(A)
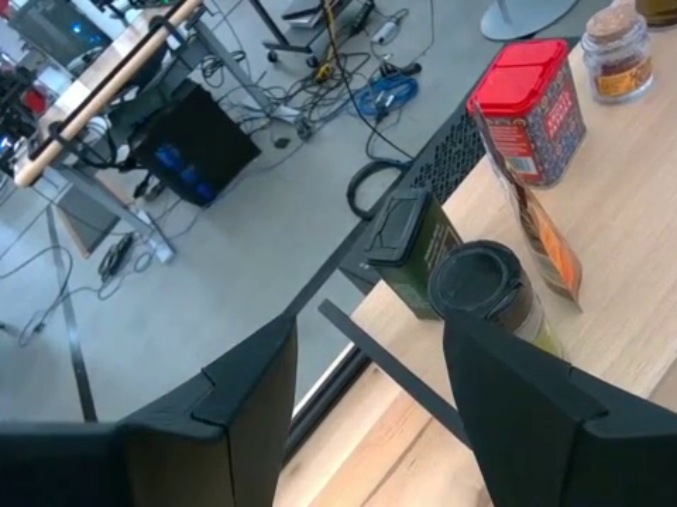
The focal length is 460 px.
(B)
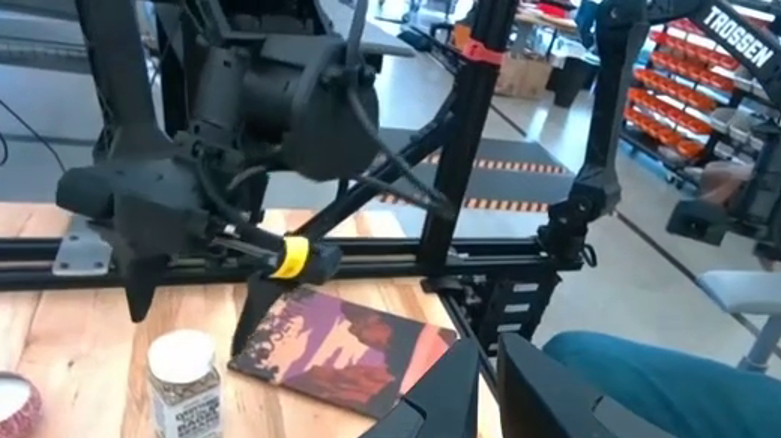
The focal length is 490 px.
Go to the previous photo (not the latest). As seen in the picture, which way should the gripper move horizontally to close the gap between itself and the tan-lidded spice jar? right
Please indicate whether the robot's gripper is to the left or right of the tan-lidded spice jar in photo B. right
